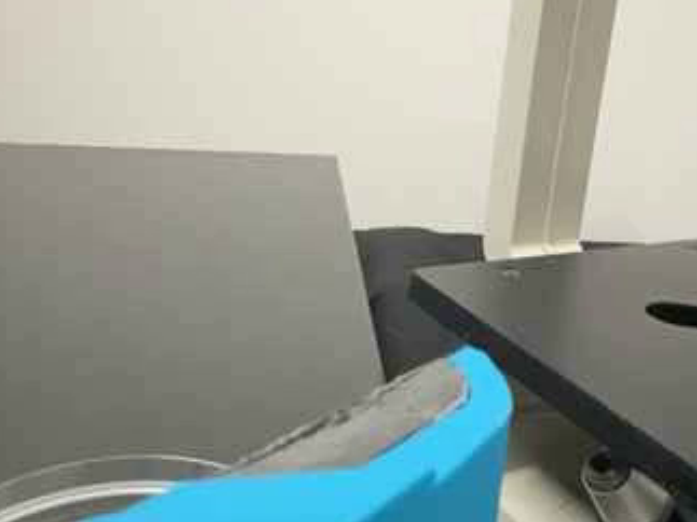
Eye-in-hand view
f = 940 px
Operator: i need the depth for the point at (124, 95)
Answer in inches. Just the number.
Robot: 40.7
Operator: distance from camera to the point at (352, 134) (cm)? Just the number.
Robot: 106.0
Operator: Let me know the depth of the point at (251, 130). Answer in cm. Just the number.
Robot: 105.3
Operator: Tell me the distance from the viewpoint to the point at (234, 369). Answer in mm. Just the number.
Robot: 342
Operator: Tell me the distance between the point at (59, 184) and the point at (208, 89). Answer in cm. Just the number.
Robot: 53.2
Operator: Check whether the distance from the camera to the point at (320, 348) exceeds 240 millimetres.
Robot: Yes.
